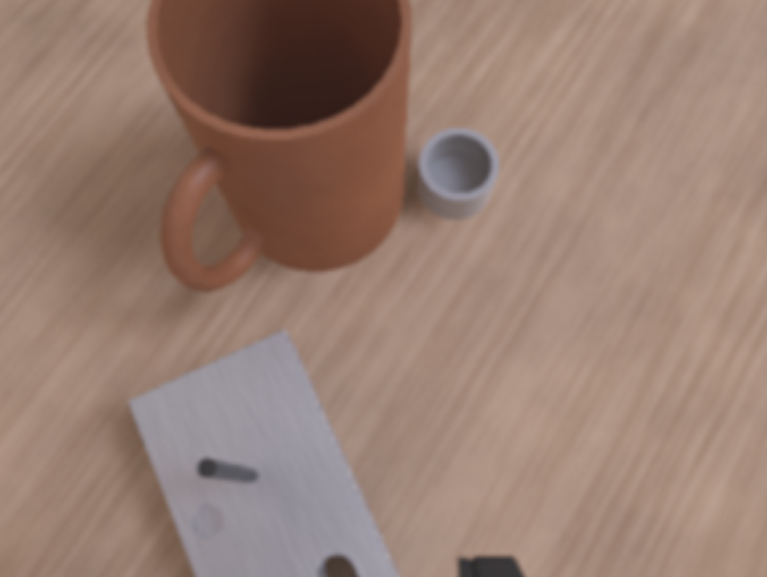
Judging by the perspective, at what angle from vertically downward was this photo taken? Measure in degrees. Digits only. 18
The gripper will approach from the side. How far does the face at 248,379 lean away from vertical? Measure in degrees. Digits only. 90
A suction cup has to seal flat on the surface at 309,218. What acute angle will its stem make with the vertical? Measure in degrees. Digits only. 90
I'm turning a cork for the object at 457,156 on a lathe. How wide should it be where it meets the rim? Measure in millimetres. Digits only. 29
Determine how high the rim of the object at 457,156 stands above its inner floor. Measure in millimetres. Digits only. 19
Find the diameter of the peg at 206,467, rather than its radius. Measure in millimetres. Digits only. 6
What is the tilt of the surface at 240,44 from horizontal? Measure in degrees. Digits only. 90
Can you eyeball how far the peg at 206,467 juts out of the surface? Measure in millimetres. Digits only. 64
